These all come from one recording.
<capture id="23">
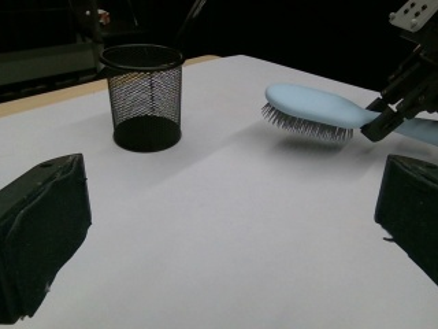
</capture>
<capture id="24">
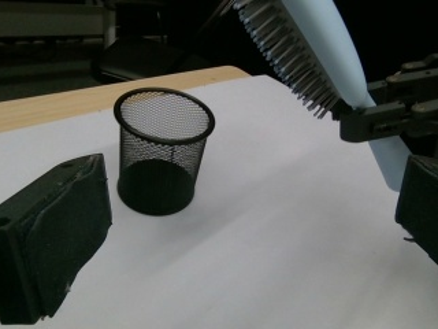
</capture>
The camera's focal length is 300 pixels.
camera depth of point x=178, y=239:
290 millimeters
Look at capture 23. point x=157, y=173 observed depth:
309 millimeters
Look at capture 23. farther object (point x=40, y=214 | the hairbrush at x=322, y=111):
the hairbrush at x=322, y=111
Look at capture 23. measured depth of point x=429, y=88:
297 millimeters
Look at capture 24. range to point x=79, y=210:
78 millimeters
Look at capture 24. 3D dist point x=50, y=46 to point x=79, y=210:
2329 millimeters
